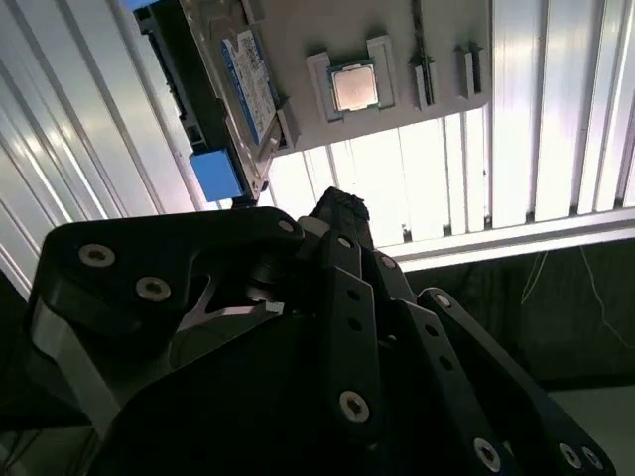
Along the camera's viewing axis, the spot at column 96, row 240 is 7.8 cm out.
In this image, the depth of the spot at column 517, row 306 is roughly 145.1 cm.
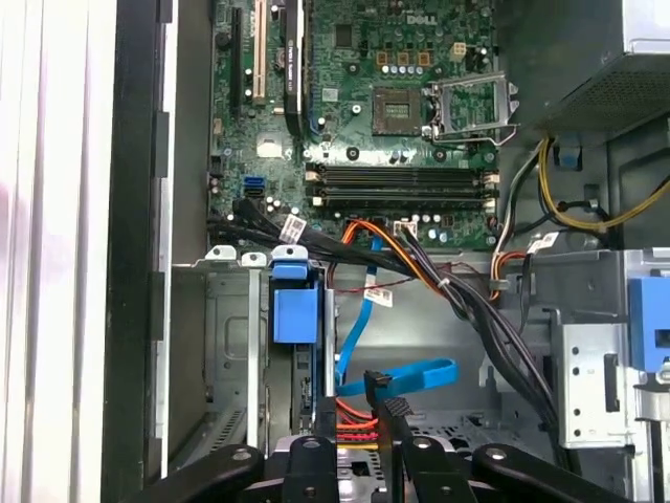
Along the camera's viewing axis, the spot at column 49, row 444 is 34.9 cm out.
In this image, the depth of the spot at column 622, row 162 is roughly 35.7 cm.
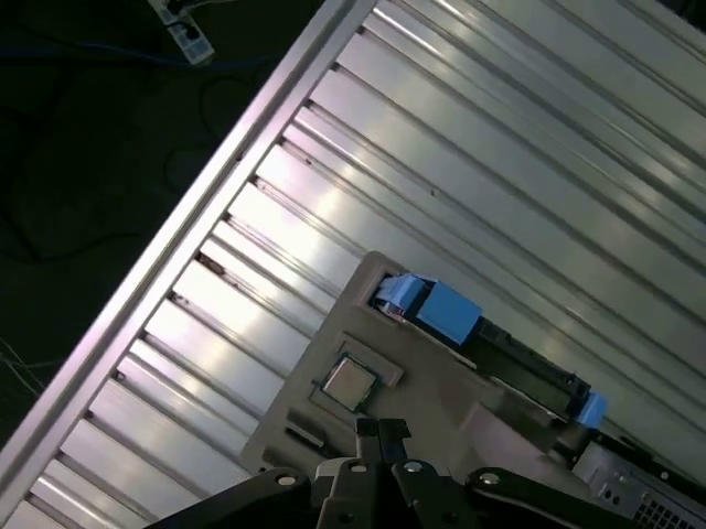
Along the camera's viewing axis, the spot at column 114, row 274 is 116.3 cm out.
In this image, the depth of the spot at column 104, row 163 is roughly 116.6 cm.
